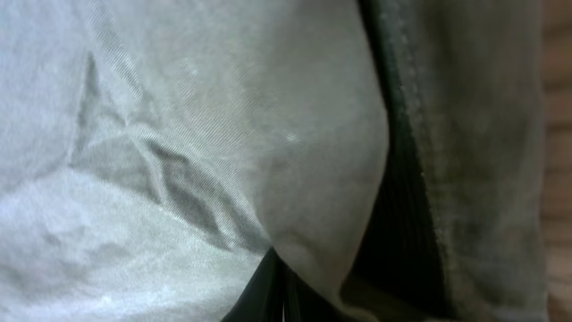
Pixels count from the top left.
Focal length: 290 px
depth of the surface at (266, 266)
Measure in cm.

It's 8 cm away.

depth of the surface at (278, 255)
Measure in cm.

It's 9 cm away.

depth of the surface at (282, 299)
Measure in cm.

It's 7 cm away.

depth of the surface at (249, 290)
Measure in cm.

It's 7 cm away.

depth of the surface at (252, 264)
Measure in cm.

It's 11 cm away.

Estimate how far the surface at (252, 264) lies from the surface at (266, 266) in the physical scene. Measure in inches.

The distance is about 1 in.

